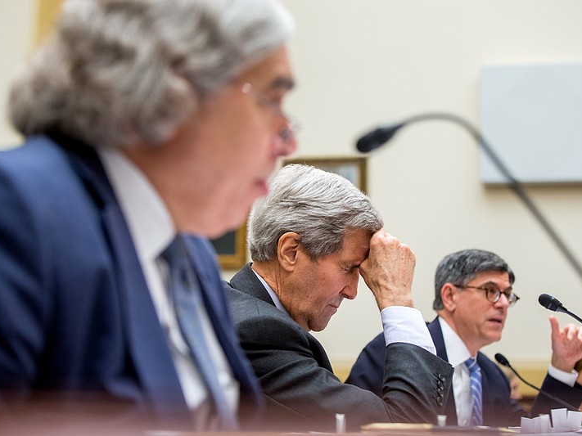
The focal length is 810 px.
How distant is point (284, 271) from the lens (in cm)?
243

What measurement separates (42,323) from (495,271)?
3.00 meters

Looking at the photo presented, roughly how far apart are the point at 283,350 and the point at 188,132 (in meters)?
1.02

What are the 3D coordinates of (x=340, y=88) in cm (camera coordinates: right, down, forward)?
(35, -91, 564)

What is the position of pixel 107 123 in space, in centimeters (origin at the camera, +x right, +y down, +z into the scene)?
(-27, -14, 118)

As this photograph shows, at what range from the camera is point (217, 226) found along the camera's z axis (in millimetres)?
1384

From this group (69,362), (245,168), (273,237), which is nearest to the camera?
(69,362)

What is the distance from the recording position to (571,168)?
5.27 metres

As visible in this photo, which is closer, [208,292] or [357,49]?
[208,292]

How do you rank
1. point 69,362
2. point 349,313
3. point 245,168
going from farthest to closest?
point 349,313 → point 245,168 → point 69,362

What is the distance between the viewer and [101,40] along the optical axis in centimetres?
118

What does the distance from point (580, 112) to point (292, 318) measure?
3.59 m

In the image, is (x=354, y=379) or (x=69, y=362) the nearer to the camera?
(x=69, y=362)

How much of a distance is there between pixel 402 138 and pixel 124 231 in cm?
450

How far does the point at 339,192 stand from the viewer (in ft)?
7.92

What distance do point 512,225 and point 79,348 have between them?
4567 mm

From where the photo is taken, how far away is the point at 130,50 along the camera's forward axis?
1.17 meters

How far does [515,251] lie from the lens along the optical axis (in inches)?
207

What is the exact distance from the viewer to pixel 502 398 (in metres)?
3.42

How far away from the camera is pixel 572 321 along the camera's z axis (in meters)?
4.95

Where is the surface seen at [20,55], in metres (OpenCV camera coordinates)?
(-1.95, -1.18, 5.82)

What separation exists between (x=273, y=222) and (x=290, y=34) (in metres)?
1.14

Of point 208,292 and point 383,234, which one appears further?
point 383,234
